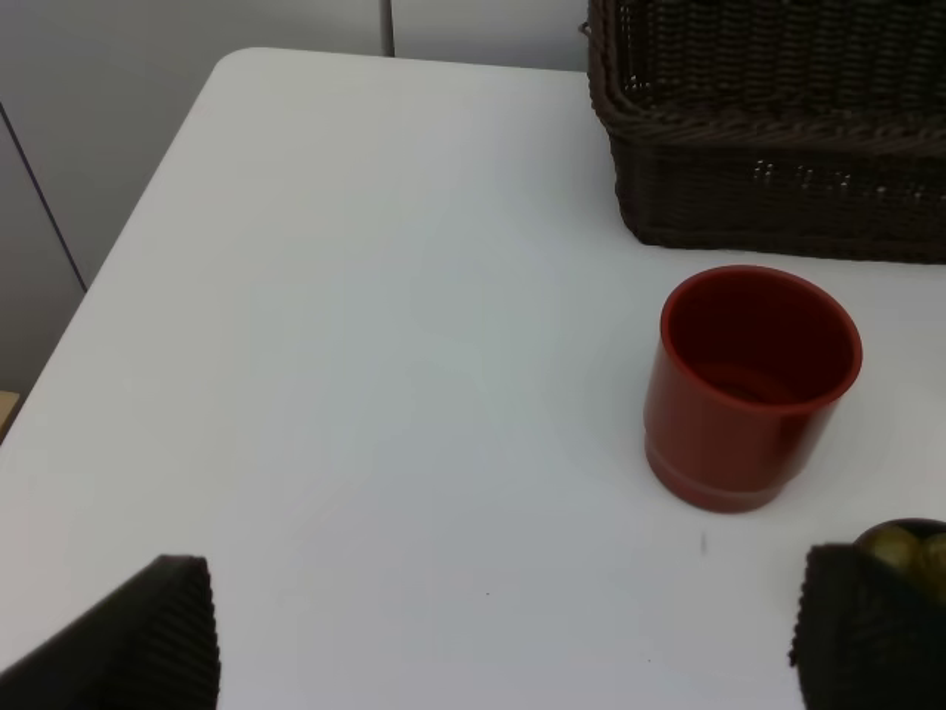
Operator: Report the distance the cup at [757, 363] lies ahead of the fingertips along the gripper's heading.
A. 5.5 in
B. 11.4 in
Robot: B
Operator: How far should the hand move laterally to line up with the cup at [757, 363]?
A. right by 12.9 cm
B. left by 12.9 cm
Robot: A
